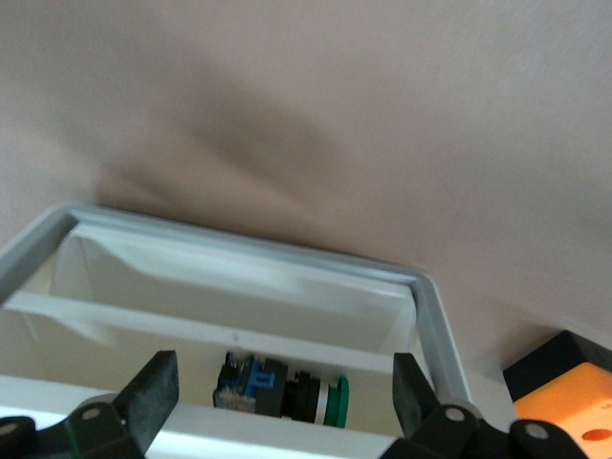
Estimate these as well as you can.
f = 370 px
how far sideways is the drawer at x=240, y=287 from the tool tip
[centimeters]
Left by 4.2 cm.
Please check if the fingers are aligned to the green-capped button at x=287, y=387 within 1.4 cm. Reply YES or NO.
NO.
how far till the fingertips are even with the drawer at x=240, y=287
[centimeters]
Around 12.1 cm.
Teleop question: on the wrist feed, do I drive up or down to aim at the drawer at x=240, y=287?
Up.
